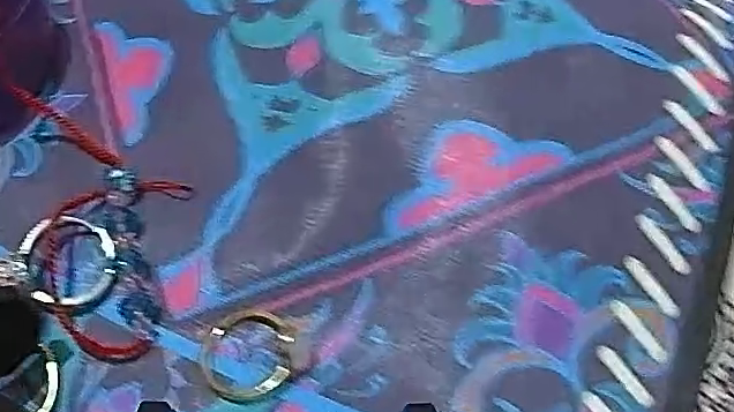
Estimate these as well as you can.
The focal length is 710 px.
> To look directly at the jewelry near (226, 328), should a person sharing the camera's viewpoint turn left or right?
left
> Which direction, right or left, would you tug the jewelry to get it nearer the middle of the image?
right
